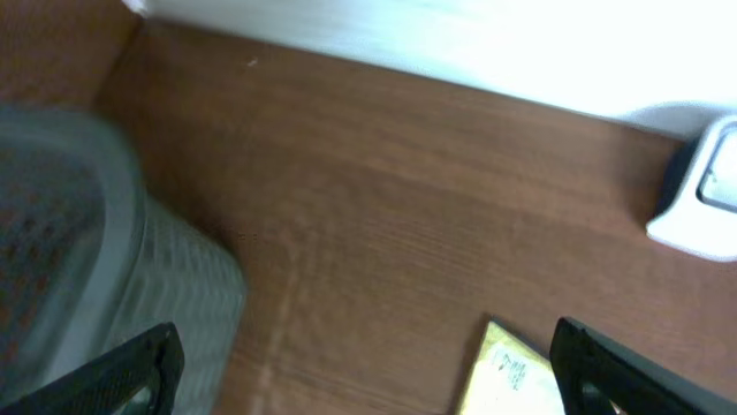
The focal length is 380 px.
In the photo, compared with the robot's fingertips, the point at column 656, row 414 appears lower.
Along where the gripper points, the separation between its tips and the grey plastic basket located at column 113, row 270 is 79 mm.
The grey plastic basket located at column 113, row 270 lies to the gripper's left.
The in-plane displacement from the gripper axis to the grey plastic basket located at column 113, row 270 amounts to 125 mm left and 35 mm down.
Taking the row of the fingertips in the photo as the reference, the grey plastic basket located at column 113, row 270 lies above it.
